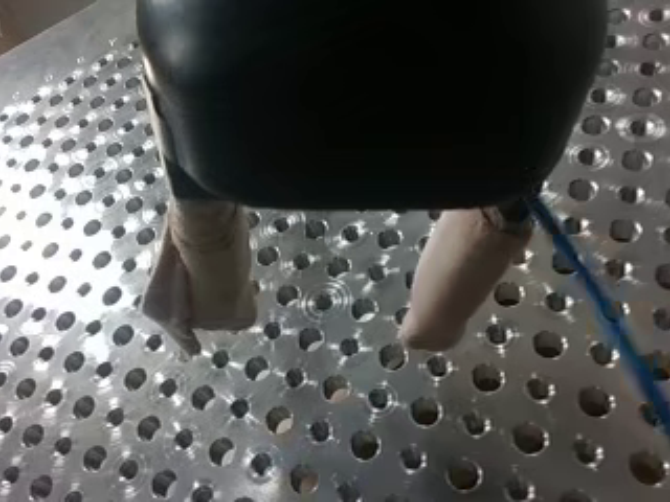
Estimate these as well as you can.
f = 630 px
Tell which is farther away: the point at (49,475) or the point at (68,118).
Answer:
The point at (68,118)
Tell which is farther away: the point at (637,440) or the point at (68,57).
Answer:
The point at (68,57)
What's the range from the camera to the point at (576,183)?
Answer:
About 21.3 cm
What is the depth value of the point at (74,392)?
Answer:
About 21.6 cm
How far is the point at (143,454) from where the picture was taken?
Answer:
About 19.6 cm
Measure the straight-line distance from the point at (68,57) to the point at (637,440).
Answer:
About 32.2 cm
